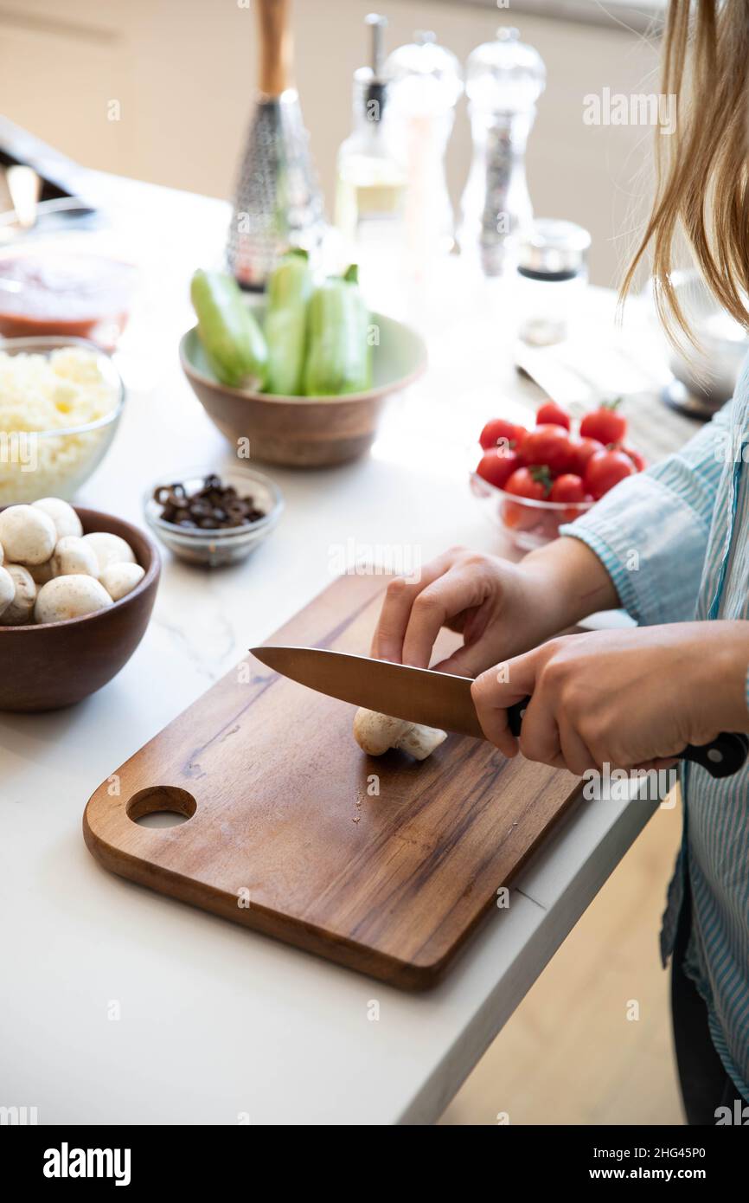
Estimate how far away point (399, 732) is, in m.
0.872
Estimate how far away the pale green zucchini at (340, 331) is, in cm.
132.2
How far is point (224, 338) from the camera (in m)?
1.303
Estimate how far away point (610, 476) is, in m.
1.168
